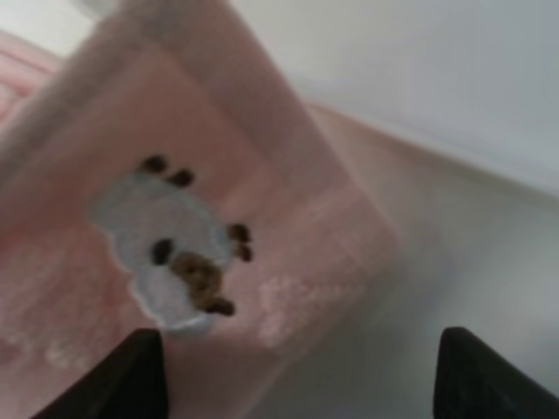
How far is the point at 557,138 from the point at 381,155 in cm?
4.2

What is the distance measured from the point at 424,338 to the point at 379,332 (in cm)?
1.2

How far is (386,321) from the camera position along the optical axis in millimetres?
144

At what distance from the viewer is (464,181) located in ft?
0.44

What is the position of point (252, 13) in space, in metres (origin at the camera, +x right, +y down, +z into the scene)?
(-0.007, -0.060, 0.158)

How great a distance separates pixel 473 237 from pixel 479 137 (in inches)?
1.00

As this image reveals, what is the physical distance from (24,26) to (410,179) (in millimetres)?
145

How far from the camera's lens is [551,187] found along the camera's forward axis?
5.08 inches

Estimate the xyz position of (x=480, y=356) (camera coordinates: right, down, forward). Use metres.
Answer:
(0.040, 0.028, 0.106)

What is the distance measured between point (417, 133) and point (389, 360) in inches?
2.41

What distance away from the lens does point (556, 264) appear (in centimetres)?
12.7

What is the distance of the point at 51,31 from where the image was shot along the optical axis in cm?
18.4

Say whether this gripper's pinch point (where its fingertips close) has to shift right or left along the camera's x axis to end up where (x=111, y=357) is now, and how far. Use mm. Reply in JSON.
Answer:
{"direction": "left", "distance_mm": 37}

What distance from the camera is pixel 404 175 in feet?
0.46

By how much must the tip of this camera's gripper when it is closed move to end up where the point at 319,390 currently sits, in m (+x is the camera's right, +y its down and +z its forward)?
(0.007, 0.020, 0.031)

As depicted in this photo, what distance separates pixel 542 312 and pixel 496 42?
0.07 meters

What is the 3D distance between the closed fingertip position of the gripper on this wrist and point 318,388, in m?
0.04

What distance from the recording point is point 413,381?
14.0 centimetres

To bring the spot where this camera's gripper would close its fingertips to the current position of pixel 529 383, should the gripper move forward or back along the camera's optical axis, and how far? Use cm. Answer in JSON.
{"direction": "back", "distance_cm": 2.8}

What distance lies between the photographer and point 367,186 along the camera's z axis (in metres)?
0.14

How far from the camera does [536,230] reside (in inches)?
5.09

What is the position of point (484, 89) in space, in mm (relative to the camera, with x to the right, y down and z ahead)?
(52, -31, 134)
